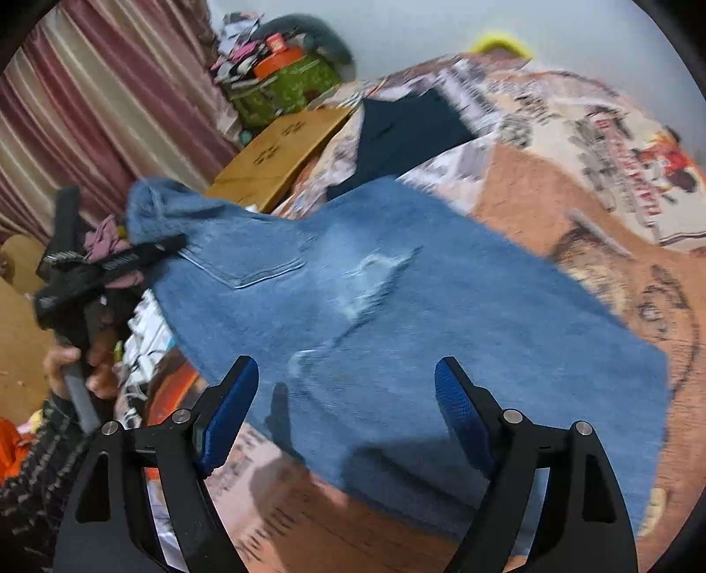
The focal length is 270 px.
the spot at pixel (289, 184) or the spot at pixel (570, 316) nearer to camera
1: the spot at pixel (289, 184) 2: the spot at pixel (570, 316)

2

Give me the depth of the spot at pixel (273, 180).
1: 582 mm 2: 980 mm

1

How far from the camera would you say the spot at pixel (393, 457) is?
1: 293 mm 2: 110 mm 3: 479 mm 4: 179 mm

2

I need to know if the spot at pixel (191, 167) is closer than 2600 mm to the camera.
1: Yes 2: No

1

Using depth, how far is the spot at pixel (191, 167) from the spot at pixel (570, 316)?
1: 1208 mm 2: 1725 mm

2

